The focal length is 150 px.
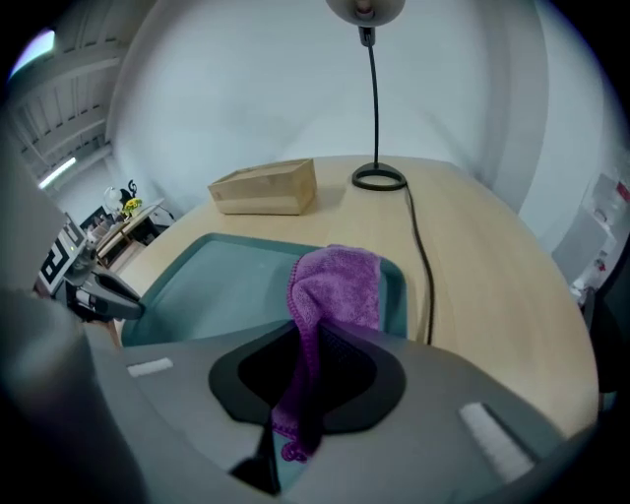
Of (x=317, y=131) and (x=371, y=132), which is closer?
(x=371, y=132)

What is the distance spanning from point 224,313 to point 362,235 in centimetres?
20.0

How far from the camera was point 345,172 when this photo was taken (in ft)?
1.440

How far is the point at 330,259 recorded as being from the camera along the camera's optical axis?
0.385 ft

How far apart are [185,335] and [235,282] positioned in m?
0.088

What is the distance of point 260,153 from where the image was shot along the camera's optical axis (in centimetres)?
79.3

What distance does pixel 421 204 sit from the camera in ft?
0.803

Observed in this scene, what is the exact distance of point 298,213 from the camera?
26.8 cm

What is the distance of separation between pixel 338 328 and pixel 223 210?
36.5 centimetres

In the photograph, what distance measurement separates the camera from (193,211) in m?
0.427

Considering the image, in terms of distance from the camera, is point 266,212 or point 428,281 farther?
point 266,212

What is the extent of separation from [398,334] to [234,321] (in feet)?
0.499

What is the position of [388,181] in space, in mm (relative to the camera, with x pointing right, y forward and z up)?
(196, 345, 175)

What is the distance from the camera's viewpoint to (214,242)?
9.81 inches

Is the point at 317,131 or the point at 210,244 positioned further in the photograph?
the point at 317,131

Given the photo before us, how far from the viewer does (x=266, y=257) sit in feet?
0.646

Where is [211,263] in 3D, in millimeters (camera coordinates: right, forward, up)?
(-161, 206, -24)

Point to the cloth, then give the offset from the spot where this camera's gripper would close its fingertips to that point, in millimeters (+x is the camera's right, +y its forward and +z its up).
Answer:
(340, 286), offset (27, 3, 24)
